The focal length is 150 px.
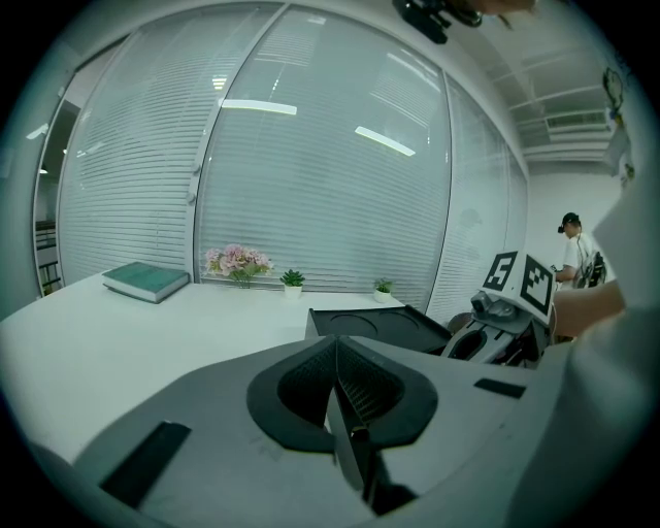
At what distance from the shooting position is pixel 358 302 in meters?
0.535

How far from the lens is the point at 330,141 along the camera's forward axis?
0.470m

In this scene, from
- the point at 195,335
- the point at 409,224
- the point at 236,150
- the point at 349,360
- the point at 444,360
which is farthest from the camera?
the point at 409,224

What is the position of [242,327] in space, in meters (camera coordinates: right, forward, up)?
(-0.198, 0.301, -0.146)

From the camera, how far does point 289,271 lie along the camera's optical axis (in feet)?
1.585

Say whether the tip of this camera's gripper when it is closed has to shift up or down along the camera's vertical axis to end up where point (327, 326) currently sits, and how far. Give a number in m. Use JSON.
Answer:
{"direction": "down", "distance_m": 0.062}

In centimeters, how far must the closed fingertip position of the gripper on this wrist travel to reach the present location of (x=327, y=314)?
19.5

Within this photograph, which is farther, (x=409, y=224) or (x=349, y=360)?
(x=409, y=224)

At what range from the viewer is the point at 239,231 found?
453mm

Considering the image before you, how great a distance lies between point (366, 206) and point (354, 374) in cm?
56.6

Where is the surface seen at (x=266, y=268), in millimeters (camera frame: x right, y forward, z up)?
(-196, 442, -21)

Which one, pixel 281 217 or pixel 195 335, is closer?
pixel 195 335

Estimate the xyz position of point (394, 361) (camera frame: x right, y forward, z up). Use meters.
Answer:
(0.031, 0.066, -0.050)

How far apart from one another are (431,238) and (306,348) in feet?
2.672

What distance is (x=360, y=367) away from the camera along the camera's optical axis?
7.6cm

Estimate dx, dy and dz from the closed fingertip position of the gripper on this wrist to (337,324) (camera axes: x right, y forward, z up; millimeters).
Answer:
(2, 165, -63)

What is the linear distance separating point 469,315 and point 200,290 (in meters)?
1.514

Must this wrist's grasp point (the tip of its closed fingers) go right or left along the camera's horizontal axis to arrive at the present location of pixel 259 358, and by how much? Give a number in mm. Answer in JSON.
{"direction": "left", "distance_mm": 46}

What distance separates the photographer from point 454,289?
2.789 ft

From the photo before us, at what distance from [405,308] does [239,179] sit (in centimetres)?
61.7

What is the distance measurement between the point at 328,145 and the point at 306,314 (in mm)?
558

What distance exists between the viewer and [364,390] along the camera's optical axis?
70mm

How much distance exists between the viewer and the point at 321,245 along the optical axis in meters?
0.543

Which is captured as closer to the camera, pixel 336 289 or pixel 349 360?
pixel 349 360

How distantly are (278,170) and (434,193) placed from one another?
70.8 centimetres

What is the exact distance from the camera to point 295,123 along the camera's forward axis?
0.421m

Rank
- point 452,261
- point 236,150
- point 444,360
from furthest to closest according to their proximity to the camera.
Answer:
point 452,261 > point 236,150 > point 444,360
